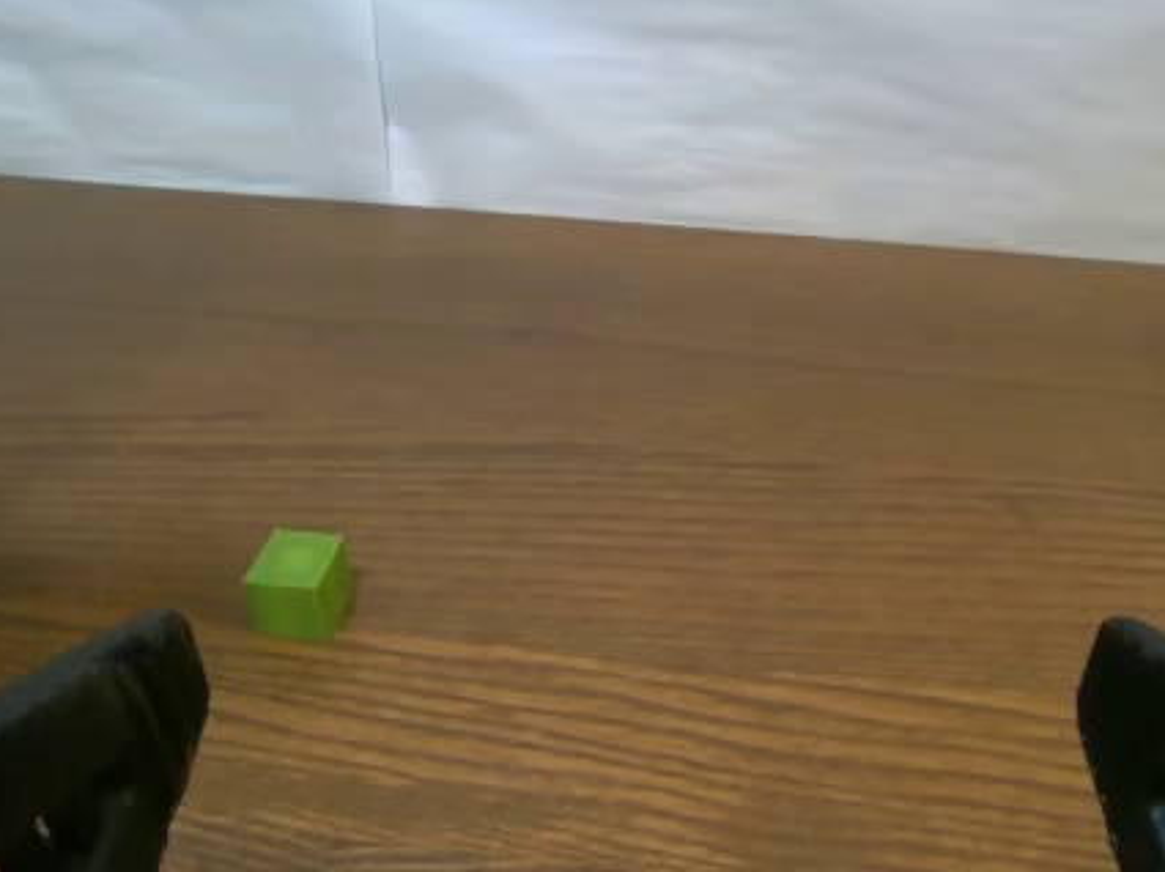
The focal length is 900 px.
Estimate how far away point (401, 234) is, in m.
0.608
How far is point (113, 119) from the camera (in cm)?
63.8
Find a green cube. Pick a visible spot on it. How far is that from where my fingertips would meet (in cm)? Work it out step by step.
Where the fingertips would meet: at (639, 663), depth ≈ 9.9 cm
Green cube: at (297, 579), depth ≈ 30.2 cm
Ahead = object depth − fingertip depth = 30.2 − 9.9 = 20.3 cm
Right of the fingertips ≈ -11.5 cm
Down from the fingertips ≈ 3.4 cm
Distance = √(ahead² + right² + down²) = √(20.3² + (-11.5)² + 3.4²) = 23.6 cm
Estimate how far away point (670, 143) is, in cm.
60.7
